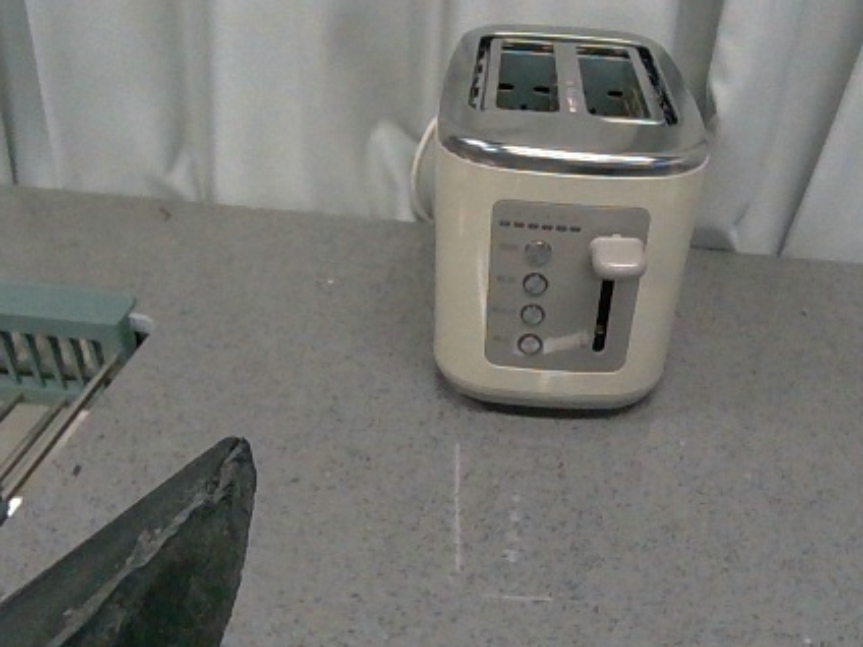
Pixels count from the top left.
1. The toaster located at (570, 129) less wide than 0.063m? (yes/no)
no
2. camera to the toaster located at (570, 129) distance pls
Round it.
43cm
